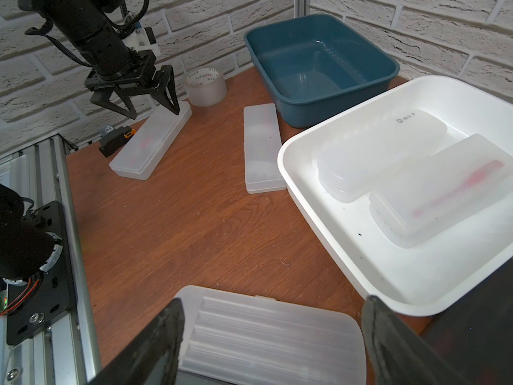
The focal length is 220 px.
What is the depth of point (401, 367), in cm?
7.7
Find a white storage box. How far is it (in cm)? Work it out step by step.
Pixel: (419, 278)
Endpoints: (379, 94), (506, 260)
Size in pixels = √((506 - 379)² + (260 - 94)²) = 209 px
Actual size ≈ 26.6 cm
Distance = focal length · actual size / size in pixels = 220 · 26.6 / 209 = 28.0 cm
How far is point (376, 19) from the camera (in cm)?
54.5
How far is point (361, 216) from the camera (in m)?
0.32
